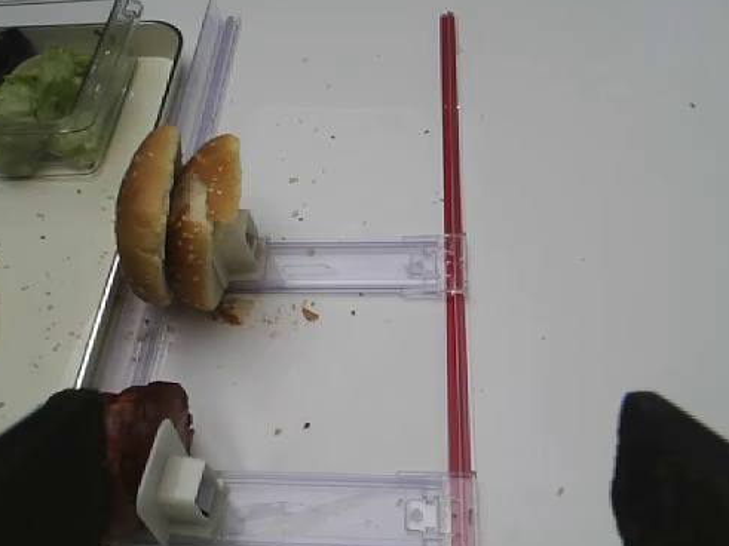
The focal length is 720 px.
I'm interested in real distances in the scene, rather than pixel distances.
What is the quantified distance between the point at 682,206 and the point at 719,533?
366 millimetres

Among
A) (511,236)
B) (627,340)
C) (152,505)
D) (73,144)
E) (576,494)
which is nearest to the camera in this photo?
(152,505)

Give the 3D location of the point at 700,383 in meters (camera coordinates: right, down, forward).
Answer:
(0.163, 0.054, 0.358)

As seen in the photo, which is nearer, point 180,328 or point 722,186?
point 180,328

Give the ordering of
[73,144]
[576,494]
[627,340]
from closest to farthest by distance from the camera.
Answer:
[576,494]
[627,340]
[73,144]

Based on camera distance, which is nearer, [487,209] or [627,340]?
[627,340]

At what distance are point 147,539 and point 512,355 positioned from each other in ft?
0.630

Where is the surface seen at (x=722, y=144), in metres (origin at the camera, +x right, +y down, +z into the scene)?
(0.219, -0.079, 0.445)

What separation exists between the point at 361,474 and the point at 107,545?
117mm

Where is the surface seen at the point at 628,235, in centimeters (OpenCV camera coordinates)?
(14.9, -2.2, 41.1)

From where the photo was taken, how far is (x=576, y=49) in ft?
1.656

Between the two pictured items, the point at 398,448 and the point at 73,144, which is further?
the point at 73,144

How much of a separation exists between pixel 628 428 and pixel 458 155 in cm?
35.6

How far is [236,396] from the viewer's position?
371 millimetres

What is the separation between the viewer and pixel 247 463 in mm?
350

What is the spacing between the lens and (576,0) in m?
0.537

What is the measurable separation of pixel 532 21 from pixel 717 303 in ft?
0.834

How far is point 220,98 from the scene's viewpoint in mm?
502

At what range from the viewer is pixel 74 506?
10.8cm

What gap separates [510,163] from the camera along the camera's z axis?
1.470 ft

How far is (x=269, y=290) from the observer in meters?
0.407

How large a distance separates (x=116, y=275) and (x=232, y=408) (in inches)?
3.89

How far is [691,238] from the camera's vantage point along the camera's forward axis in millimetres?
407
